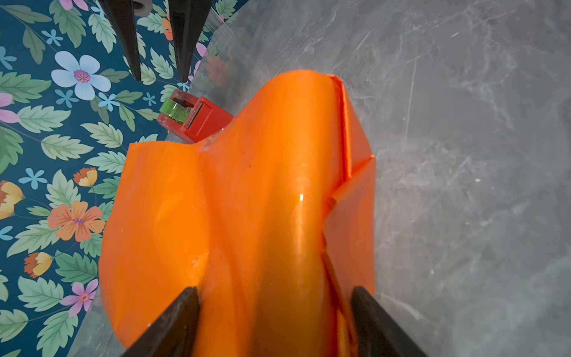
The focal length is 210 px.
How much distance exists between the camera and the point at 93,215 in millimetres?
413

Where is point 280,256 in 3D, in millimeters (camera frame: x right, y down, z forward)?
(-2, 24, 68)

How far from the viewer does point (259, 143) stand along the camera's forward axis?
92mm

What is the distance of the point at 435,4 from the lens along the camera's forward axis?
17.6 centimetres

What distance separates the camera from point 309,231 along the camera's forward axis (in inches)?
2.69

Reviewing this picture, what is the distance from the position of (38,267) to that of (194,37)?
47.5 cm

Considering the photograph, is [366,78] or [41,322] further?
[41,322]

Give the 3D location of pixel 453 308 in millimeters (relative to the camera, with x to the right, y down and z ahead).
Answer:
(78, 56, 101)

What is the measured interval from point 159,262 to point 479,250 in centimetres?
16.5

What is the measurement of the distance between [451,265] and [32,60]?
25.69 inches

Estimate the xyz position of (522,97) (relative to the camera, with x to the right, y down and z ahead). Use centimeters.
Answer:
(12.6, -4.0, 11.8)

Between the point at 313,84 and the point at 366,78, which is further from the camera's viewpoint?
the point at 366,78

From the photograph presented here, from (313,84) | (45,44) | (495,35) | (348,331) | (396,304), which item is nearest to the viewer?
(348,331)

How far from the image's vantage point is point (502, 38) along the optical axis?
0.444ft

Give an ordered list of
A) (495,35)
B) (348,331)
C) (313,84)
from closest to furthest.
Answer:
(348,331) → (313,84) → (495,35)

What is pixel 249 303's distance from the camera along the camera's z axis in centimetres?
7.2

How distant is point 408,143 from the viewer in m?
0.144

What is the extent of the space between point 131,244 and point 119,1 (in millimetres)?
167

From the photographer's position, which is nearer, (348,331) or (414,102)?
(348,331)

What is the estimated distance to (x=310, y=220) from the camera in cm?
6.9

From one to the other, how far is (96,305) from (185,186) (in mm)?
402

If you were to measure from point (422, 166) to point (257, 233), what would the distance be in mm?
113

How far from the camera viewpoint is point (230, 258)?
3.48 inches
